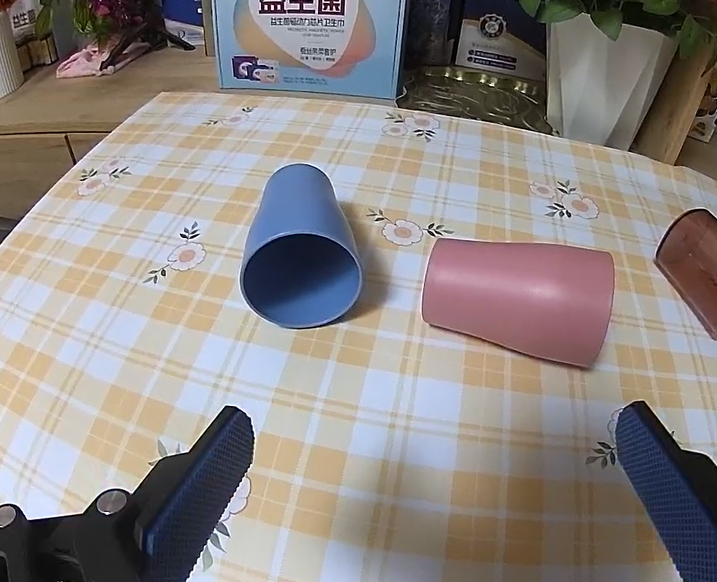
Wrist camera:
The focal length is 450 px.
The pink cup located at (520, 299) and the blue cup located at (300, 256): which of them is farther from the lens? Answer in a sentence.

Seen from the camera, of the pink cup located at (520, 299) and the blue cup located at (300, 256) the further one is the blue cup.

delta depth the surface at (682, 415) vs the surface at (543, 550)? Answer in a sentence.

The distance from the camera to the surface at (682, 415) exceeds that to the surface at (543, 550) by 45 mm.

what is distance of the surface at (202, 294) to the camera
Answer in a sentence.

Measured from the camera, the surface at (202, 294) is 300 mm away.

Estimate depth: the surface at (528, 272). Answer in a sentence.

Seen from the camera, the surface at (528, 272) lies at a depth of 231 mm.

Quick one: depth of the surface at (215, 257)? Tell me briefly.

The scene depth at the surface at (215, 257) is 324 mm.

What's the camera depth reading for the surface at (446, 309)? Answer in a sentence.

The distance from the camera to the surface at (446, 309) is 254 mm.

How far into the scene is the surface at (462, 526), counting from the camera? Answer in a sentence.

As far as I can tell, the surface at (462, 526) is 198 mm from the camera.

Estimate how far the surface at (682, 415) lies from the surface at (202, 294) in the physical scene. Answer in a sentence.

The estimated distance from the surface at (682, 415) to the surface at (202, 294) is 333 mm.

